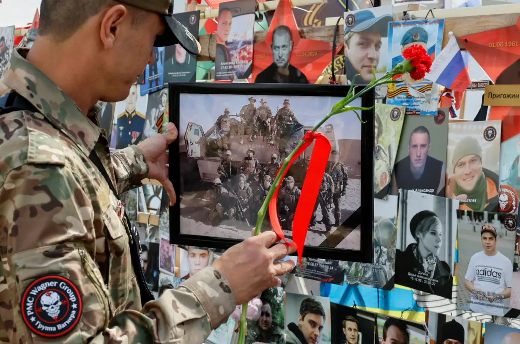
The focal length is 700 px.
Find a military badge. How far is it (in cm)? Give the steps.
Pixel: (51, 306)
Edge pixels: (48, 337), (54, 275)
Size in pixels = sqrt((54 - 48)^2 + (337 - 275)^2) = 62 px
True size ≈ 7.8 cm
Depth = focal length * true size / size in pixels = 700 * 7.8 / 62 = 88.1 cm
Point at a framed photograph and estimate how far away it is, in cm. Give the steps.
Pixel: (253, 160)
Edge pixels: (171, 145), (372, 187)
Size in pixels = sqrt((372 - 171)^2 + (187 - 145)^2) = 205 px
True size ≈ 35.6 cm
Depth = focal length * true size / size in pixels = 700 * 35.6 / 205 = 121.6 cm
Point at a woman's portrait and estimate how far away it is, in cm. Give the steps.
Pixel: (426, 242)
Edge pixels: (425, 194), (428, 292)
Size in pixels = sqrt((428 - 425)^2 + (292 - 194)^2) = 98 px
True size ≈ 20.0 cm
Depth = focal length * true size / size in pixels = 700 * 20.0 / 98 = 142.9 cm
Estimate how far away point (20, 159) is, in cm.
89.2
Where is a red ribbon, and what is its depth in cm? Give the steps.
Pixel: (306, 191)
Edge pixels: (300, 265), (320, 133)
Size in pixels = sqrt((320 - 300)^2 + (265 - 133)^2) = 134 px
True size ≈ 20.6 cm
Depth = focal length * true size / size in pixels = 700 * 20.6 / 134 = 107.6 cm
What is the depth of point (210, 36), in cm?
170.3
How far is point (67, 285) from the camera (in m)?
0.874
